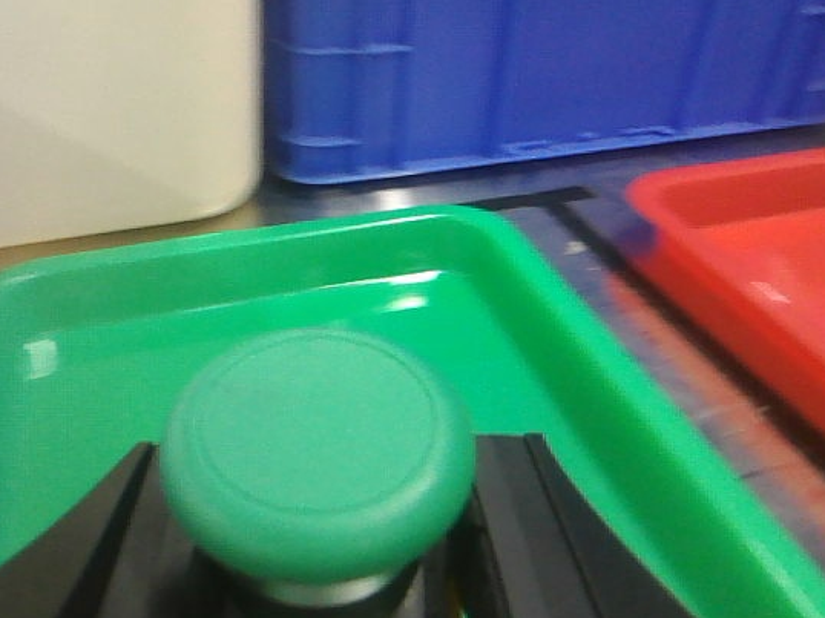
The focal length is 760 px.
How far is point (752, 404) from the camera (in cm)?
31.6
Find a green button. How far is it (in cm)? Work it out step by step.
Location: (319, 453)
Opposite edges: (161, 456), (473, 456)
Apparent size = 473 − 161 = 312 px
Real size ≈ 3.5 cm
Distance = focal length × real size / apparent size = 760 × 3.5 / 312 = 8.5 cm
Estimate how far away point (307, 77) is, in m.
0.437
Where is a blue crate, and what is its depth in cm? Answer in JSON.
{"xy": [411, 66], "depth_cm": 44.7}
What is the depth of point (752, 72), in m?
0.511
